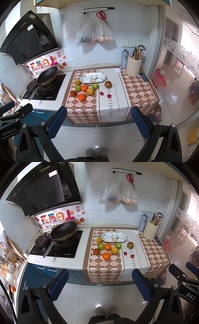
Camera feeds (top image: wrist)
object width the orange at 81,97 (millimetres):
72
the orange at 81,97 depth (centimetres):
62.1
